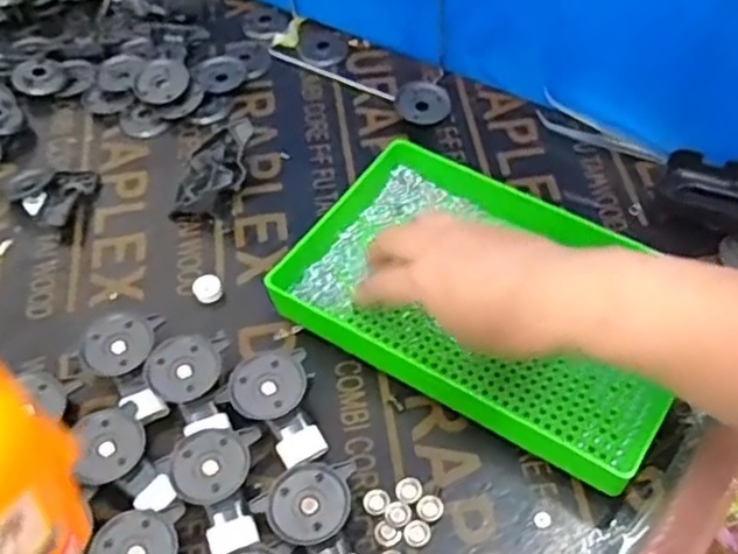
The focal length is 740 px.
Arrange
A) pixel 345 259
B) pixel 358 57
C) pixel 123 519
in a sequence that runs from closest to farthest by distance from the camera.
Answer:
pixel 123 519, pixel 345 259, pixel 358 57

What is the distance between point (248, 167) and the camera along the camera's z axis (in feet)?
1.892

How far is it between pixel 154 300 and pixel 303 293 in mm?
106

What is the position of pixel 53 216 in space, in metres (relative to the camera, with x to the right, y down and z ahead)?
(-0.217, -0.039, 0.547)

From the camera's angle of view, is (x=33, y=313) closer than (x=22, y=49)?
Yes

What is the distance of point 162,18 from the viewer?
67.6 centimetres

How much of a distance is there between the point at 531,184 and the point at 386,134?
12.1 centimetres

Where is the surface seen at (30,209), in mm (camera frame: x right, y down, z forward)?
(-237, -45, 560)

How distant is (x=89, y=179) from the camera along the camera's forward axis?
1.899 ft

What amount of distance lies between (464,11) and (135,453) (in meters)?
0.406

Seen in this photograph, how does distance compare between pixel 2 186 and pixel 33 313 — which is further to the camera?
pixel 2 186

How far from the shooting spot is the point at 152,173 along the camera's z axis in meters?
0.583

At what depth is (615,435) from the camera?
40.2 centimetres

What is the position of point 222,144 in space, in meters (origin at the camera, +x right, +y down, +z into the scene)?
(-0.104, -0.094, 0.566)

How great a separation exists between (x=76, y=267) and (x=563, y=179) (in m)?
0.350

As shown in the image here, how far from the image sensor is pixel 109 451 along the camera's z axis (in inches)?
16.38

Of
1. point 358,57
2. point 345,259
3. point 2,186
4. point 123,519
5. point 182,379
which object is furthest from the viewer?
point 358,57

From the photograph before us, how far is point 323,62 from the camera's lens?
0.645 metres

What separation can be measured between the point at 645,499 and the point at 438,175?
9.96 inches

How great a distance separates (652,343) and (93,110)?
0.479 meters

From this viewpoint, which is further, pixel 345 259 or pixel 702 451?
pixel 345 259

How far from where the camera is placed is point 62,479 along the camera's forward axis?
0.143 meters

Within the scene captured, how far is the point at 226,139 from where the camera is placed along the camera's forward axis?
56.8 cm
